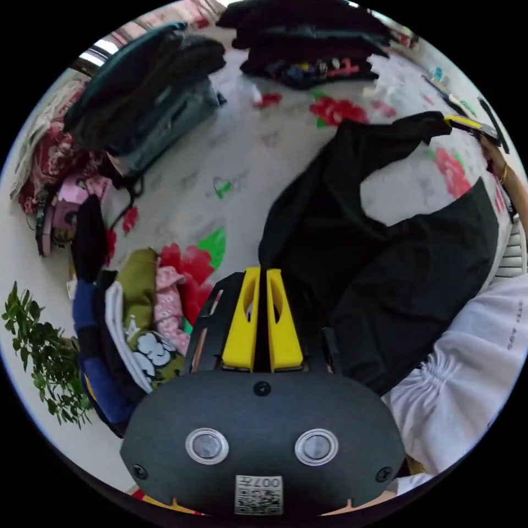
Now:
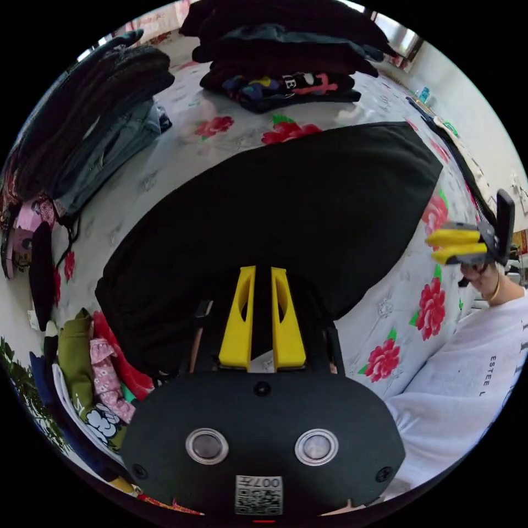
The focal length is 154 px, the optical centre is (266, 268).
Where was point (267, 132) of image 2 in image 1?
[312, 104]
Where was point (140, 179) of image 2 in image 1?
[210, 139]
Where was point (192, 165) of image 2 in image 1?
[258, 127]
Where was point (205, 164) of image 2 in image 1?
[269, 126]
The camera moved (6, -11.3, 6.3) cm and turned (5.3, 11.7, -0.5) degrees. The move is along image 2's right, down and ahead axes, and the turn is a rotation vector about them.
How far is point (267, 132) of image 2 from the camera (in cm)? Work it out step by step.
In image 1: (312, 104)
Lens distortion: too large to triangulate
Depth by eye ~ 23.6 cm
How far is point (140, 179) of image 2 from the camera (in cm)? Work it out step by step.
In image 1: (210, 139)
Lens distortion: too large to triangulate
Depth by eye ~ 21.8 cm
